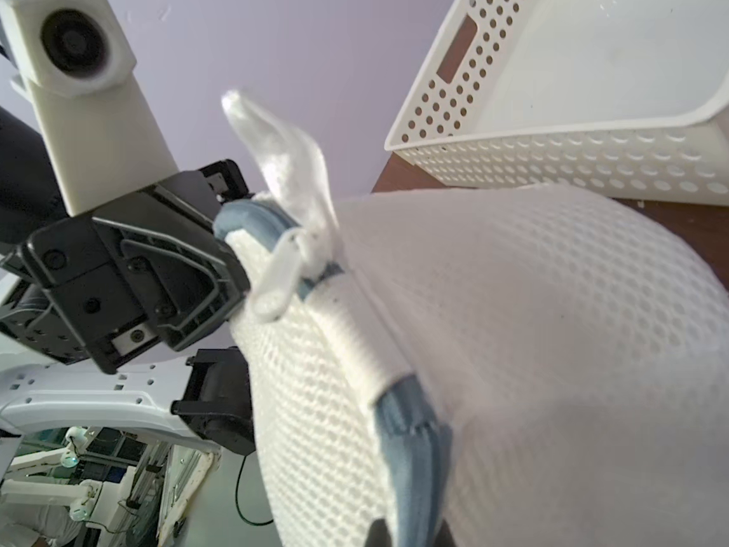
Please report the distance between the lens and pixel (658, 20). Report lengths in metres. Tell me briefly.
About 0.316 m from the camera.

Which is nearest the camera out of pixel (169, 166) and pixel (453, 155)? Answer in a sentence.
Pixel (169, 166) sits closer.

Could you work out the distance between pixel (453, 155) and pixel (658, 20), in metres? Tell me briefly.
roughly 0.173 m

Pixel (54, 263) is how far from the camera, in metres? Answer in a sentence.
Its depth is about 0.186 m.

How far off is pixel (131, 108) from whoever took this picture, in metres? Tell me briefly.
Estimated at 0.193 m.

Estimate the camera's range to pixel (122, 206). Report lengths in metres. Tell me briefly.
About 0.187 m.

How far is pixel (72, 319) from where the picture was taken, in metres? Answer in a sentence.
It's about 0.192 m away.

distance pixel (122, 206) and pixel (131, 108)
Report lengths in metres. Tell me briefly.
Around 0.040 m, point to point.

